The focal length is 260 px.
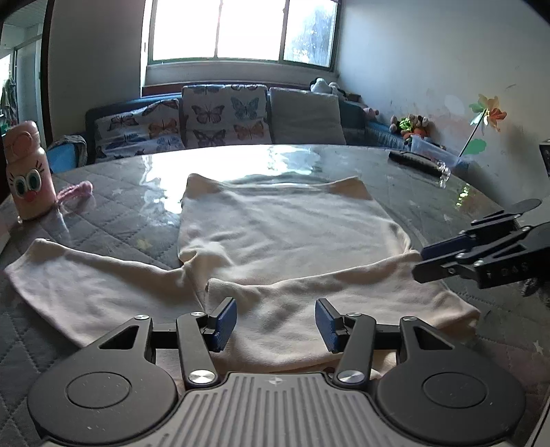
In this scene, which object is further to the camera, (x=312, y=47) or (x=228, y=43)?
(x=312, y=47)

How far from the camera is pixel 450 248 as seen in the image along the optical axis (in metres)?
0.208

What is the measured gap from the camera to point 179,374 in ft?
0.442

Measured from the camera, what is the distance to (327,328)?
0.106 m

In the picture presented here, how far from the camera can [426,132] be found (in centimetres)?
167.5

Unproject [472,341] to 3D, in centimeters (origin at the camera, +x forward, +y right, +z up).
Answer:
(17.9, 18.8, -9.7)

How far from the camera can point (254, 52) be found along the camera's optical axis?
2.178 m

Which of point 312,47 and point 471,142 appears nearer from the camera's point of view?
point 471,142

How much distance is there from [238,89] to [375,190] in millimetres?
1543

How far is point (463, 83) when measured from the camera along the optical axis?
1.197m

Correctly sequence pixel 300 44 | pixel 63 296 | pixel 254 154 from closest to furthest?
1. pixel 63 296
2. pixel 254 154
3. pixel 300 44

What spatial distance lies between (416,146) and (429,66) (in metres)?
0.773

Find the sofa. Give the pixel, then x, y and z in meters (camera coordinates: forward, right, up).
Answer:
(356, 121), at (2.036, 0.707, 1.067)

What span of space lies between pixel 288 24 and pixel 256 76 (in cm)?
78.8

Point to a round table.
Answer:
(113, 220)

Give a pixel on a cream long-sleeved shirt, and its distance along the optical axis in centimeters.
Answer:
[289, 237], 28.8 centimeters

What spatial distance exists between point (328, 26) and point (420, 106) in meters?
1.625

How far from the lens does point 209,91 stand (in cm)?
149.0

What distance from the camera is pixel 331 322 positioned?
10.3cm

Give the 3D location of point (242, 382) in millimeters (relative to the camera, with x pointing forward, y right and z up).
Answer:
(59, -9, -37)
